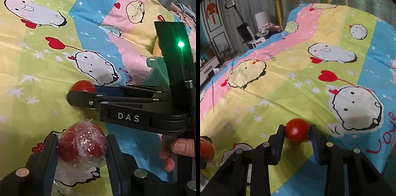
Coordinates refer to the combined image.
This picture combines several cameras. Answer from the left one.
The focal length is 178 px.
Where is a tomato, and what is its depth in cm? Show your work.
Location: (83, 87)
Edges: (73, 84), (94, 86)
Size in the image = sqrt((94 - 73)^2 + (86 - 84)^2) = 21 px
Actual size ≈ 2.9 cm
Depth = focal length * actual size / size in the image = 178 * 2.9 / 21 = 24.6 cm
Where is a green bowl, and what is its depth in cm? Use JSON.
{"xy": [159, 73], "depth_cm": 29.9}
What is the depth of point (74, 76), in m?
0.279
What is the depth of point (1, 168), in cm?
12.8
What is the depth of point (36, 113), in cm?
19.2
